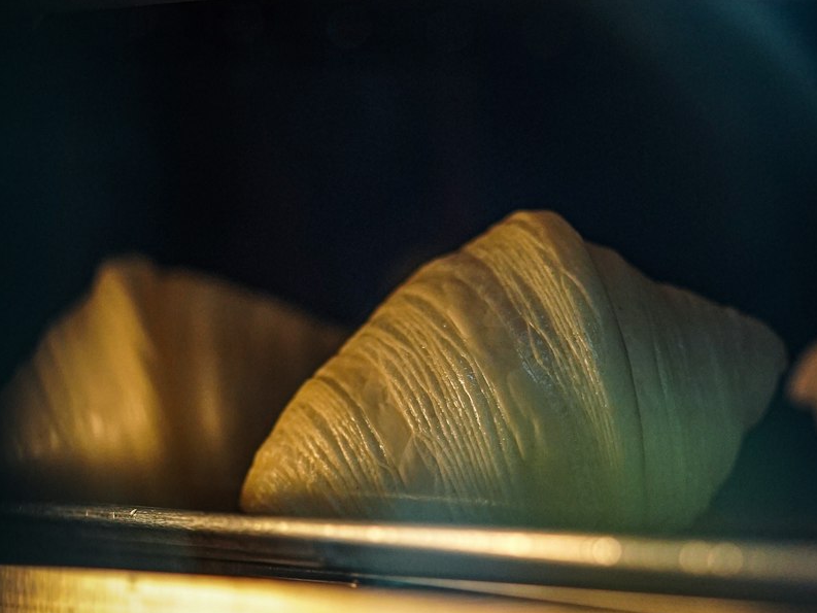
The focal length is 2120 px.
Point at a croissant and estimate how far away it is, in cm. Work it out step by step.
Location: (523, 398)
Edge pixels: (264, 444), (783, 355)
Size in the image = sqrt((783 - 264)^2 + (444 - 355)^2) = 527 px
Actual size ≈ 12.0 cm
Depth = focal length * actual size / size in the image = 2120 * 12.0 / 527 = 48.3 cm
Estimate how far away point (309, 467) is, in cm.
49.0
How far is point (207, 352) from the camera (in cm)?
54.9
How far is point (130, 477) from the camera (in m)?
0.536
